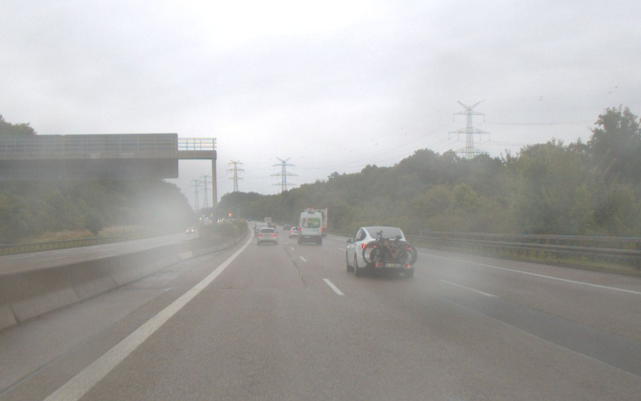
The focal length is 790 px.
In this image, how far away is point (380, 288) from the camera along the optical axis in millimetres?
23678

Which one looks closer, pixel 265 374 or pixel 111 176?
pixel 265 374

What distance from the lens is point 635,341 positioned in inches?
443

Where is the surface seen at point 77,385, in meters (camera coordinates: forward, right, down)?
(7.69, -2.39, 1.73)

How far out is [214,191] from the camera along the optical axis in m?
63.9

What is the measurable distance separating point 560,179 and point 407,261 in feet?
111

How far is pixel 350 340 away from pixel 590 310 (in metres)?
6.42

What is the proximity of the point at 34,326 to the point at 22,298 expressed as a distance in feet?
2.79

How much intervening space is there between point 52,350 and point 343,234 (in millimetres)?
14665

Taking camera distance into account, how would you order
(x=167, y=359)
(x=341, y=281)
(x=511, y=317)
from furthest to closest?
(x=341, y=281) → (x=511, y=317) → (x=167, y=359)

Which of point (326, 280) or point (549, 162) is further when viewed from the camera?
point (549, 162)

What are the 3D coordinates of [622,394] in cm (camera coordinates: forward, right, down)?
(757, 285, 175)

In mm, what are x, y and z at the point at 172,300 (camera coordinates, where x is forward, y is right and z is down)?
(16613, -3122, 2017)

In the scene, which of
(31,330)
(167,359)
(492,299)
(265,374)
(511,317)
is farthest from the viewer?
(492,299)

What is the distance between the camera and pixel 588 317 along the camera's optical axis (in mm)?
14388

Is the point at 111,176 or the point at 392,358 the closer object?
the point at 392,358

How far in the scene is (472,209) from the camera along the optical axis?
79.3 metres

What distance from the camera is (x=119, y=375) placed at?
8235 millimetres

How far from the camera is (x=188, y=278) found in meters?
24.8

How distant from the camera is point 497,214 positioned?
7245cm

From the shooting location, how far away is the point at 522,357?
382 inches

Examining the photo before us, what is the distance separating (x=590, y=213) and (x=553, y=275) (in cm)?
2559

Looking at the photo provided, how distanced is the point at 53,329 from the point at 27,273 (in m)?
1.76
